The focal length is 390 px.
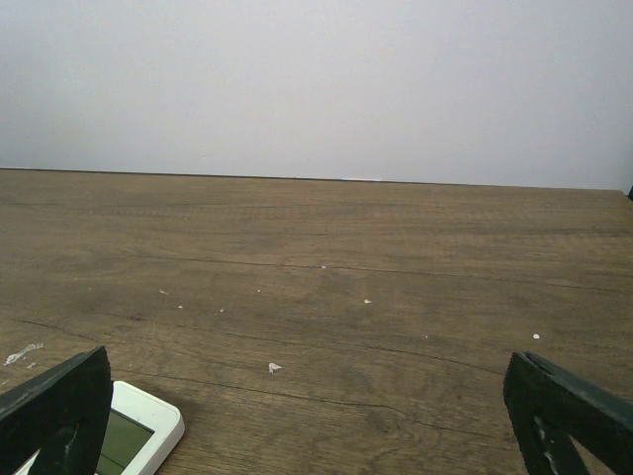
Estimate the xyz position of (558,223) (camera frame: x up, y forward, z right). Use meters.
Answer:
(0.014, 0.367, 0.233)

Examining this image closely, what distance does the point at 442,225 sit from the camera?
37.3cm

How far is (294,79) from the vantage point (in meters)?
0.45

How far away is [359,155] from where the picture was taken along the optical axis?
0.49m

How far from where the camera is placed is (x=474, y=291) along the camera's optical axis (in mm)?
293

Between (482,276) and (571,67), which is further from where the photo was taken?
(571,67)

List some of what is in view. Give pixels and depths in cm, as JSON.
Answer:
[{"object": "remote", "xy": [134, 436], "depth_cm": 19.3}]

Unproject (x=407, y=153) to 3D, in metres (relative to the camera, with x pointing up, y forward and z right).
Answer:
(0.103, 0.476, 0.115)

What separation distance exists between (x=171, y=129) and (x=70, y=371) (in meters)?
0.48

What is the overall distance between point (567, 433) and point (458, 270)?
0.851ft

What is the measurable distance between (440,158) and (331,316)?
28.5 cm

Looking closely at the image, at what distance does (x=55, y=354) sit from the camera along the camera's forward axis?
0.850 ft

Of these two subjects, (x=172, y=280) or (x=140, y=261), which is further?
(x=140, y=261)

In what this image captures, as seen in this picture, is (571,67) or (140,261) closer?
(140,261)

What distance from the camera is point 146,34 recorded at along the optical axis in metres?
0.45

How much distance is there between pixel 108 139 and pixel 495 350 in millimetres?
537

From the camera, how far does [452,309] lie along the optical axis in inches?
10.99

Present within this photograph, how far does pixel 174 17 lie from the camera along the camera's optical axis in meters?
0.43
